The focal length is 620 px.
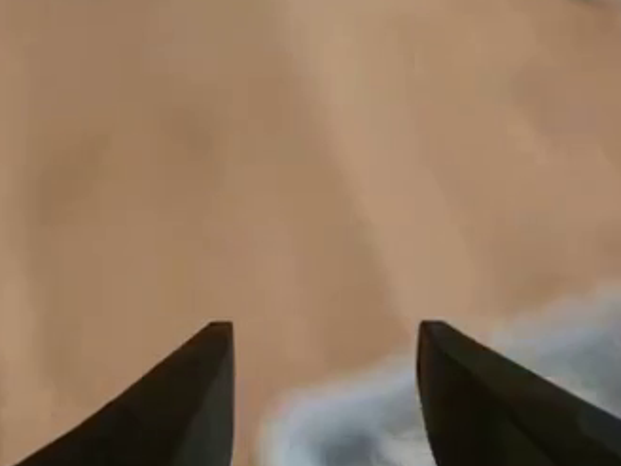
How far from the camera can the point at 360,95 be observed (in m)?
0.38

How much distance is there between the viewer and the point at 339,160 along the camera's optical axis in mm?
362

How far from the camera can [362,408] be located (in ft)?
0.99

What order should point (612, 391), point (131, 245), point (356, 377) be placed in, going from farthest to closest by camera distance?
point (131, 245) > point (356, 377) > point (612, 391)

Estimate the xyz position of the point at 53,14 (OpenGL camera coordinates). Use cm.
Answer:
(-18.3, 15.5, -42.1)

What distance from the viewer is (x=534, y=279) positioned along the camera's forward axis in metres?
0.33

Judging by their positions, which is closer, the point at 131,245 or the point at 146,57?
the point at 131,245

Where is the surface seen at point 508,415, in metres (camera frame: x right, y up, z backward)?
(0.023, -0.022, -0.074)

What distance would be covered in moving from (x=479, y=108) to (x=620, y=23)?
0.10m

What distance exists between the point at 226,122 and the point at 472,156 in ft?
0.48

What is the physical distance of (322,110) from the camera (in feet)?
1.23

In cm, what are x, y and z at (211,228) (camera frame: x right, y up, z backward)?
(-5.8, 0.3, -35.3)

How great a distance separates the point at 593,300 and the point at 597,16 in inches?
7.03

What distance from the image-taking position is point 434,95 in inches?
14.65

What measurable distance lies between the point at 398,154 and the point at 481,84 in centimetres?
6.7

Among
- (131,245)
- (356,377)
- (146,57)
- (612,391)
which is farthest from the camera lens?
(146,57)

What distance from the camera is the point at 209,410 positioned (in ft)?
0.27

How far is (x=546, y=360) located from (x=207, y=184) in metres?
0.21

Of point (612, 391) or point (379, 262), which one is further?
point (379, 262)

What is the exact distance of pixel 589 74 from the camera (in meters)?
0.37

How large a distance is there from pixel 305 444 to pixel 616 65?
279 millimetres

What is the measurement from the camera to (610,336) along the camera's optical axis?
291 millimetres
